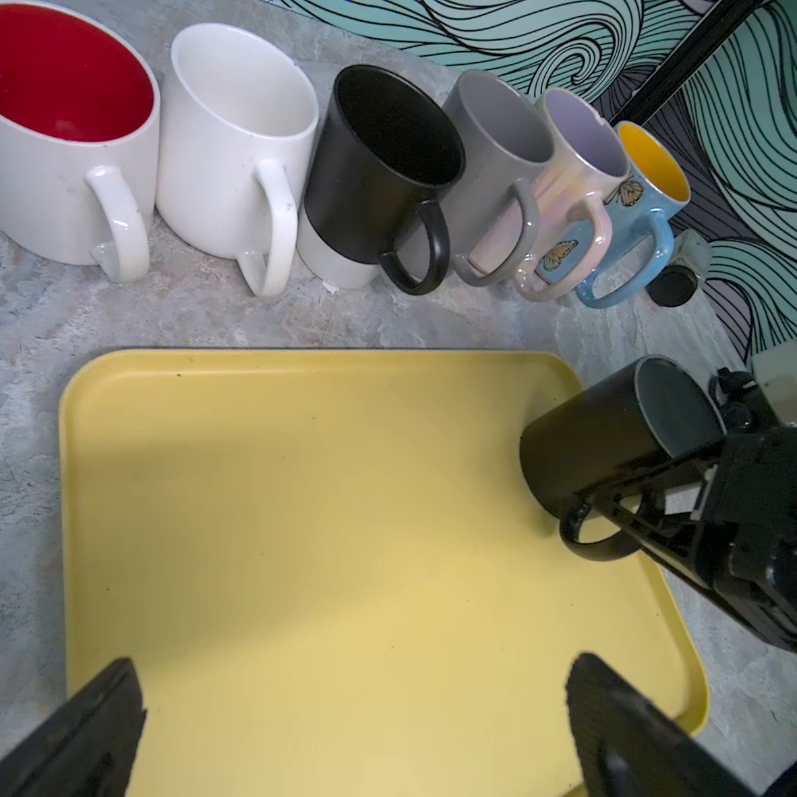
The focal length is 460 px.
I need the white mug near (53, 88) at the yellow tray near (341, 594). Do I move it left or right in the picture?
Right
Horizontally in the frame, is the hand to the right or left of the black mug near (390, 172)?
Left
If someone slid the yellow tray near (341, 594) over to the black mug near (390, 172), would it travel up or down in the frame?
Up
To drag the white mug near (53, 88) across to the yellow tray near (341, 594), does it go up or down in the image?
Down
